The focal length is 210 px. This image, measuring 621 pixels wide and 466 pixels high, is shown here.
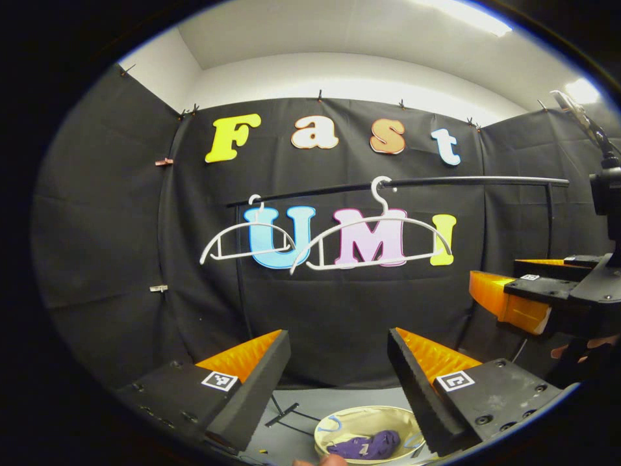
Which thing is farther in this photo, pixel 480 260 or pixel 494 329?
pixel 480 260

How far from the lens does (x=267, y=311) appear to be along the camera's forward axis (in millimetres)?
914

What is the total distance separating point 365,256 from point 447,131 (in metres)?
0.981

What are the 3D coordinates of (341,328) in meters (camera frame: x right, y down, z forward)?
(0.131, 0.510, 0.874)

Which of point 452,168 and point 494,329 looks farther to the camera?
point 452,168

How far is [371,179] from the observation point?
91.2 centimetres

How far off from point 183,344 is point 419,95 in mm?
2357

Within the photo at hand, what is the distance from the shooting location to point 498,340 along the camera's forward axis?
0.582m

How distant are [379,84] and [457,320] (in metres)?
1.834

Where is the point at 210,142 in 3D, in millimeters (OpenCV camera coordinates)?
(-551, -537, 913)

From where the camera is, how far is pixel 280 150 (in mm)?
924

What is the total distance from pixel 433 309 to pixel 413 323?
134 mm

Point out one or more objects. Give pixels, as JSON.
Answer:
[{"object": "round cream hamper", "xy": [352, 418]}, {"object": "black rail", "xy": [476, 181]}]

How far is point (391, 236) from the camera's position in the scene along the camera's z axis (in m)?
0.907

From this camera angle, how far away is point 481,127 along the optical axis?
2.995ft

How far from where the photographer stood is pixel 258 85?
1.107 metres

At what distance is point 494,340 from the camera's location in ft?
1.981
